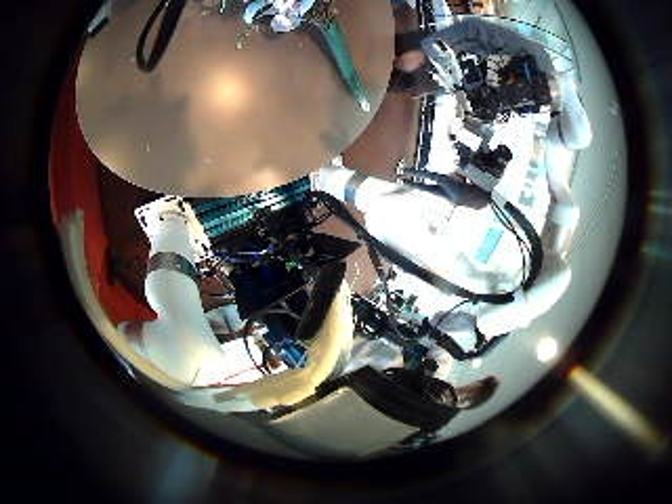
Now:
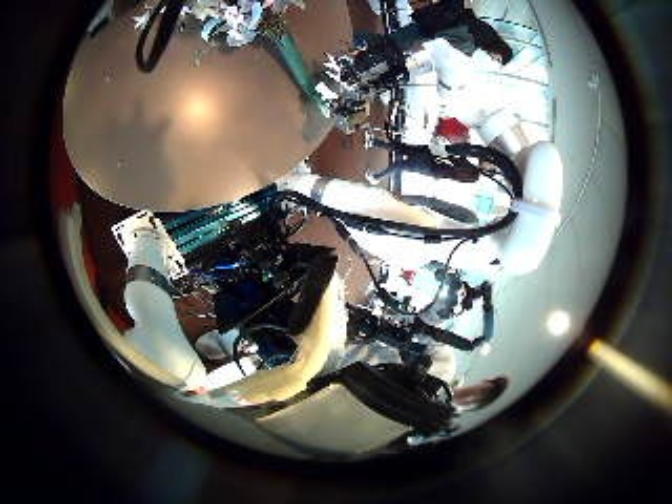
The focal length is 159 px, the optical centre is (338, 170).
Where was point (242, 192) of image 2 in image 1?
[273, 183]
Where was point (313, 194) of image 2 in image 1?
[346, 190]
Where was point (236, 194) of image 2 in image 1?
[267, 184]
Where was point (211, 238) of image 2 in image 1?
[240, 223]
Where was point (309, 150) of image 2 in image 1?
[346, 144]
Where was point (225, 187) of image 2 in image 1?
[261, 177]
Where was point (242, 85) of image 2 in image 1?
[285, 73]
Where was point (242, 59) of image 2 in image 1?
[286, 46]
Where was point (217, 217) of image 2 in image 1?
[247, 204]
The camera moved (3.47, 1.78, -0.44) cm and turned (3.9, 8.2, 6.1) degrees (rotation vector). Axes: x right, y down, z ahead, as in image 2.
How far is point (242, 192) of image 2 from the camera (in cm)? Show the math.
Match in image 1: (273, 183)
Lens distortion: too large to triangulate
Estimated depth: about 30.6 cm
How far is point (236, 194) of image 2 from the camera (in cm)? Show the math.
Match in image 1: (267, 184)
Lens distortion: too large to triangulate
Estimated depth: about 29.5 cm
